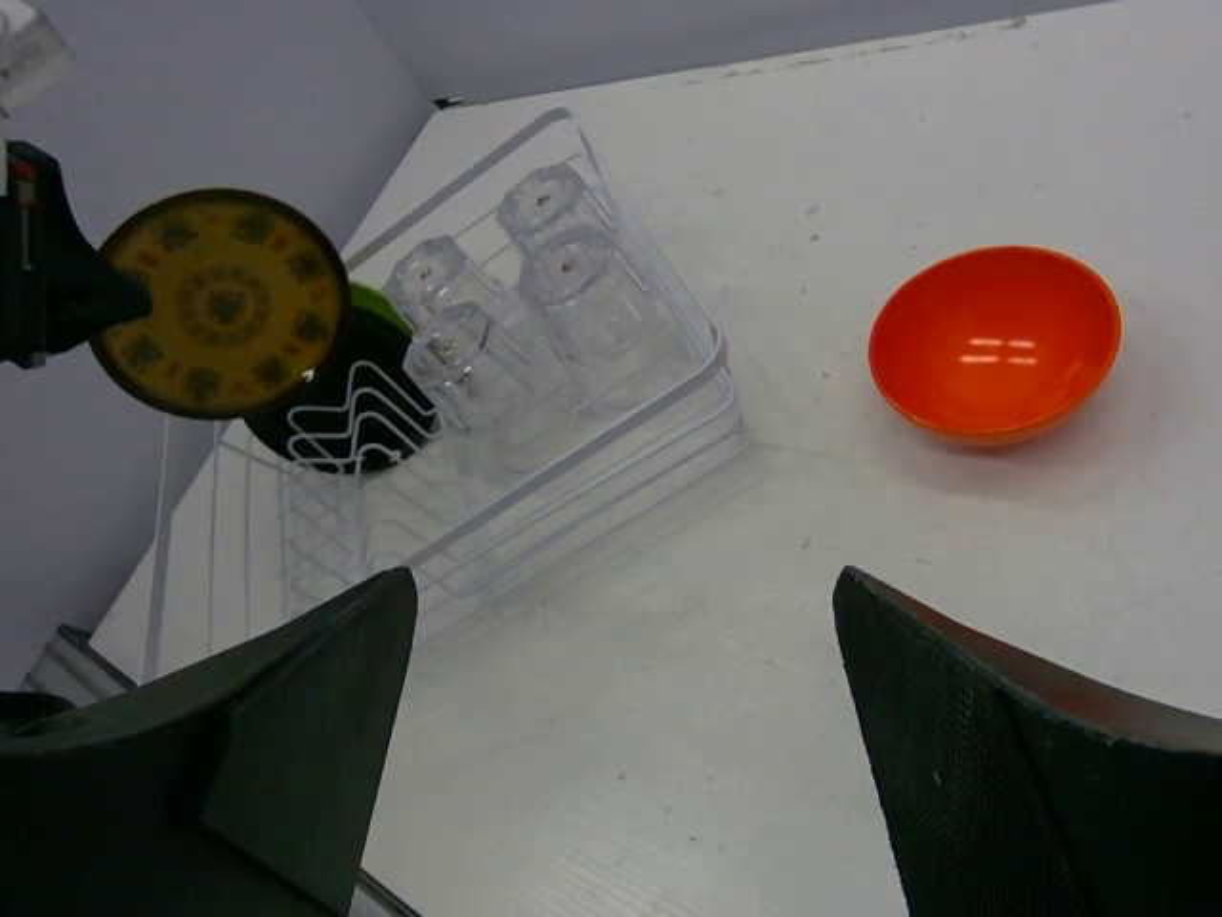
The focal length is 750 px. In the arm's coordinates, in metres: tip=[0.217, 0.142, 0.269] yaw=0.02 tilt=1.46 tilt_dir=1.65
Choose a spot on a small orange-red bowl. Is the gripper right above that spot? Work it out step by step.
Small orange-red bowl: pixel (999, 339)
Where the gripper would land: (887, 779)
Error right in the image ≈ 0.101 m
Error up in the image ≈ 0.206 m
Image right, in the arm's axes = (cos(yaw), sin(yaw)) = (cos(0.02), sin(0.02)) = (1.000, 0.020)
Image up, in the arm's axes = (-sin(yaw), cos(yaw)) = (-0.020, 1.000)
Move = error right * image right + error up * image up = 0.101 * (1.000, 0.020) + 0.206 * (-0.020, 1.000) = (0.097, 0.208) m
Target = tip + move = (0.217, 0.142) + (0.097, 0.208) = (0.314, 0.350) m
Length of the move = sqrt(0.097^2 + 0.208^2) = 0.230 m
Lined up (within 0.02 m)? 0.230 >= 0.02, so no
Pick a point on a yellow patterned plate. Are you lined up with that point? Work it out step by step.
Yellow patterned plate: pixel (243, 277)
Where the gripper would land: (887, 779)
Error right in the image ≈ -0.292 m
Error up in the image ≈ 0.280 m
Image right, in the arm's axes = (cos(yaw), sin(yaw)) = (cos(0.02), sin(0.02)) = (1.000, 0.020)
Image up, in the arm's axes = (-sin(yaw), cos(yaw)) = (-0.020, 1.000)
Move = error right * image right + error up * image up = -0.292 * (1.000, 0.020) + 0.280 * (-0.020, 1.000) = (-0.298, 0.274) m
Target = tip + move = (0.217, 0.142) + (-0.298, 0.274) = (-0.081, 0.416) m
Length of the move = sqrt((-0.298)^2 + 0.274^2) = 0.405 m
Lined up (within 0.02 m)? 0.405 >= 0.02, so no
